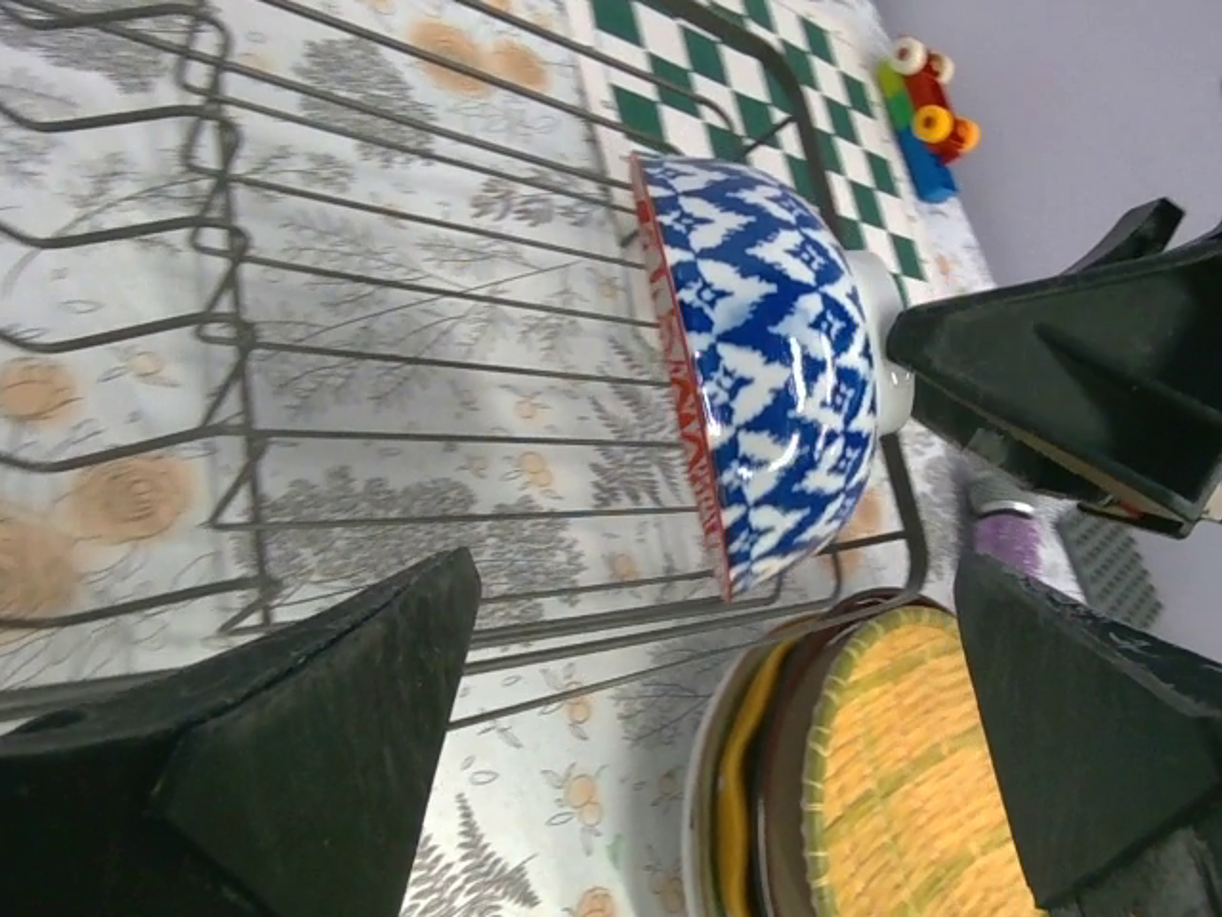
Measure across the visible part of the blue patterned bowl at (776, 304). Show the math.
True size: about 8.5 cm
Opposite edges: (749, 169), (826, 541)
Size in pixels = sqrt((826 - 749)^2 + (541 - 169)^2) = 380 px
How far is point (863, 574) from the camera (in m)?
0.48
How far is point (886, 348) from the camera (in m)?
0.19
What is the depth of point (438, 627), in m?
0.13
